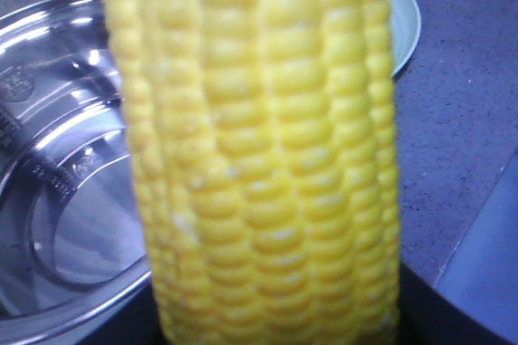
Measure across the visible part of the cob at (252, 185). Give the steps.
Real span ≈ 4.6 cm
Edge pixels: (135, 190), (396, 179)
Apparent span = sqrt((396 - 135)^2 + (190 - 179)^2) = 261 px
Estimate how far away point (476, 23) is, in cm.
43.7
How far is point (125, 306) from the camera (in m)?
0.090
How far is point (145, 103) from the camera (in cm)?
7.0
